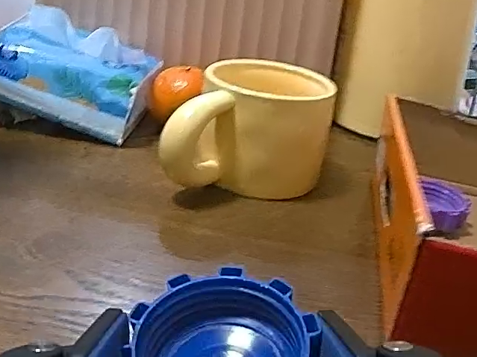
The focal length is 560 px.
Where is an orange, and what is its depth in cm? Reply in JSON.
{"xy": [177, 84], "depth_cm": 47.0}
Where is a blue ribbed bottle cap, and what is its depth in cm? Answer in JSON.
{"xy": [222, 353], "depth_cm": 15.0}
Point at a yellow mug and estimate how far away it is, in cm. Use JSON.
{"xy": [251, 135], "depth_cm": 37.2}
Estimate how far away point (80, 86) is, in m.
0.425
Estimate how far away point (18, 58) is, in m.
0.421
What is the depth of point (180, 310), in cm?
15.4
